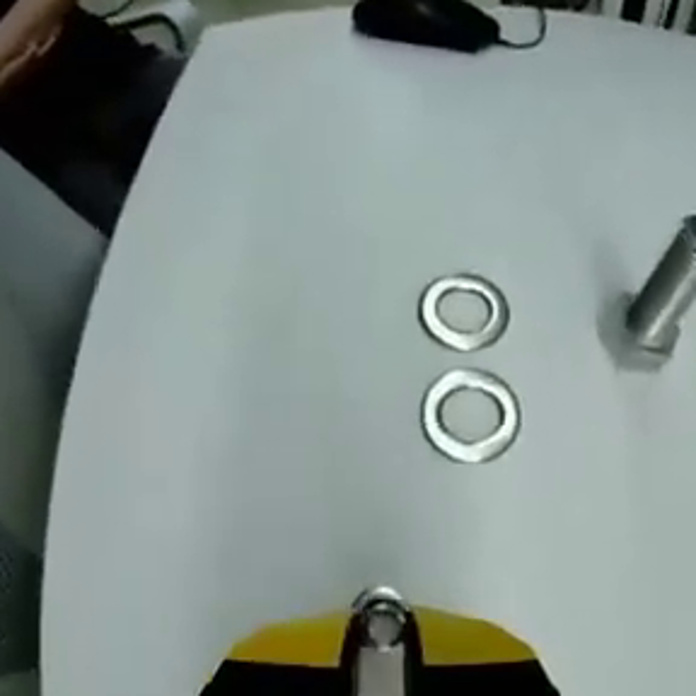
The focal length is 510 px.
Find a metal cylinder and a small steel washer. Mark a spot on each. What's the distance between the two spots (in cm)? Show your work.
Metal cylinder: pixel (653, 315), depth ≈ 16.5 cm
Small steel washer: pixel (460, 283), depth ≈ 20.7 cm
Offset across the image ≈ 6.8 cm
Depth offset = 20.7 - 16.5 = 4.2 cm
Total distance = sqrt(offset across the image^2 + depth offset^2) = sqrt(6.8^2 + 4.2^2) = 8.0 cm
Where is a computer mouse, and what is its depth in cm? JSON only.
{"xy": [412, 13], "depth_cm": 29.4}
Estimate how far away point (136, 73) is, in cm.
60.9
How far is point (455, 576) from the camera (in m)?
0.156
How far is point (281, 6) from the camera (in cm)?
185.5
